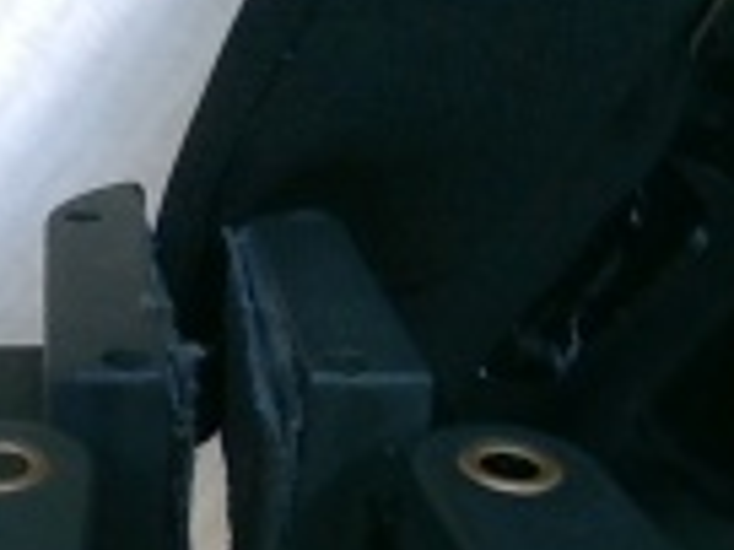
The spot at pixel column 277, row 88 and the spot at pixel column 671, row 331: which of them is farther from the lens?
The spot at pixel column 671, row 331, I'd say.
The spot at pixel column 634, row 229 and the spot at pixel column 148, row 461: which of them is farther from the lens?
The spot at pixel column 634, row 229, I'd say.
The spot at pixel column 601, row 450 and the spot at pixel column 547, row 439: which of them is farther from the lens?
The spot at pixel column 601, row 450, I'd say.
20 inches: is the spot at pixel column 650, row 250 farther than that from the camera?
Nope
